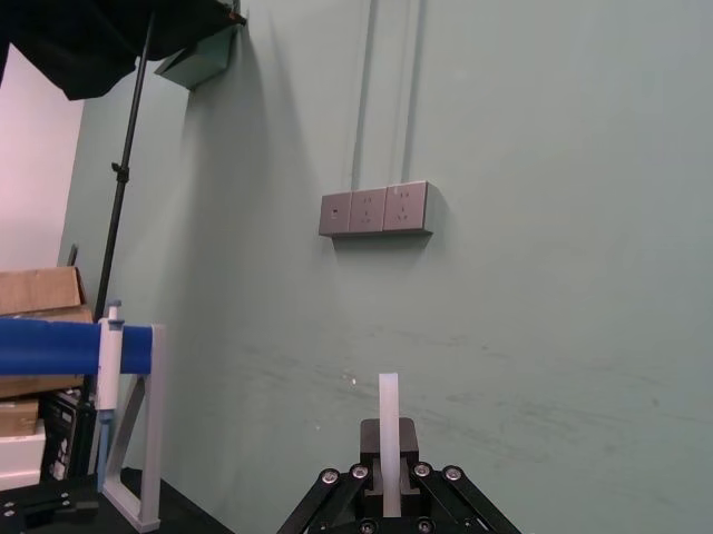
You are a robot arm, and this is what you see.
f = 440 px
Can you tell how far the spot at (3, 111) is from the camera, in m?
The depth is 2.188m.
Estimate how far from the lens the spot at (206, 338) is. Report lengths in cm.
The depth is 123.6cm.
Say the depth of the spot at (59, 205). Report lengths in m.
2.347m or so.
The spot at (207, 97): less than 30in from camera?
no
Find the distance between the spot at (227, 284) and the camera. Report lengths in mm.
1201mm or so.
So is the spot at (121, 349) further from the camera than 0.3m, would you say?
yes
